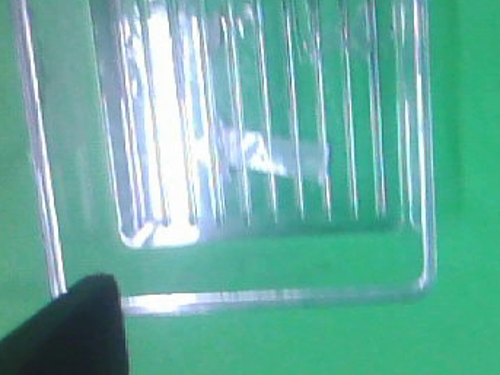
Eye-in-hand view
Q: Report the distance the ribbed tray at (231, 51) lies ahead of the fingertips along the gripper's heading. Report lengths in inches.
A: ~7.2 inches
Q: Relative to my fingertips, how far to the side is the ribbed tray at (231, 51) (inches)?
A: left 1.7 inches
